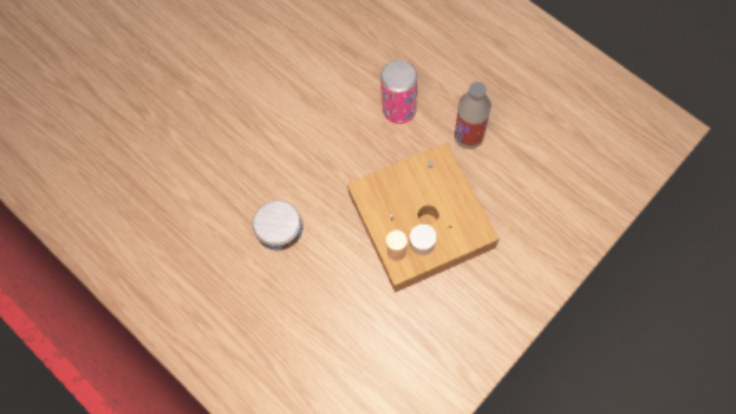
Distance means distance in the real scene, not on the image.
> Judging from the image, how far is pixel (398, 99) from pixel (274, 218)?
Approximately 30.4 cm.
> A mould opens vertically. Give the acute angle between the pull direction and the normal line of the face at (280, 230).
Approximately 1°.
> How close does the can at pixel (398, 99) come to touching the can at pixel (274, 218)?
Approximately 24.8 cm.
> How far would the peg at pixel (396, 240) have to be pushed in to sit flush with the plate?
Approximately 5.9 cm.
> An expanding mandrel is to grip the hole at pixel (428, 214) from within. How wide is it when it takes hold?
Approximately 3.7 cm.
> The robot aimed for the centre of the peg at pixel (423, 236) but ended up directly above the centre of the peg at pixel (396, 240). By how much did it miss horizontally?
Approximately 4.6 cm.
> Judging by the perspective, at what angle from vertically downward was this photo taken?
Approximately 23°.
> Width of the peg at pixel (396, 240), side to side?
Approximately 3.3 cm.
